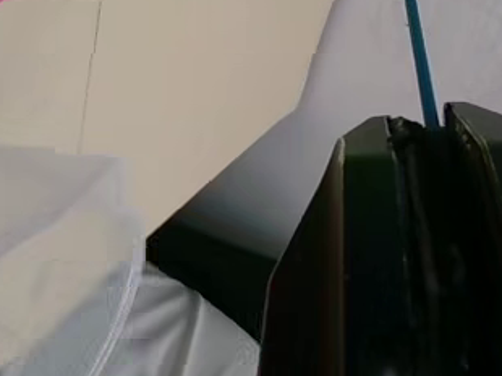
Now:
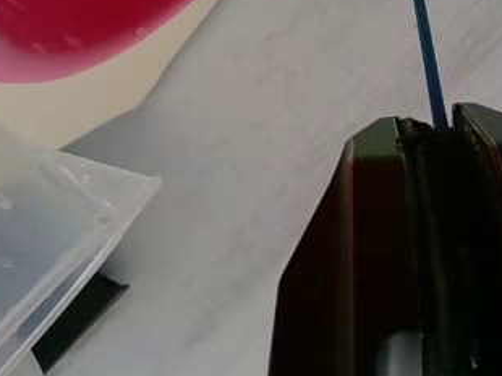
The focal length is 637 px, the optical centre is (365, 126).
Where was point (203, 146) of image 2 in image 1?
hidden
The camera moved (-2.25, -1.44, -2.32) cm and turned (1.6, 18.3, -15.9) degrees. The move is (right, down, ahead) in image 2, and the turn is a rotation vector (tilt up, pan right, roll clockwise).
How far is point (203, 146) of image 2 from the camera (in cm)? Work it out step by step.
Same point in image 1: hidden, so can't triangulate
Depth ≈ 77.2 cm
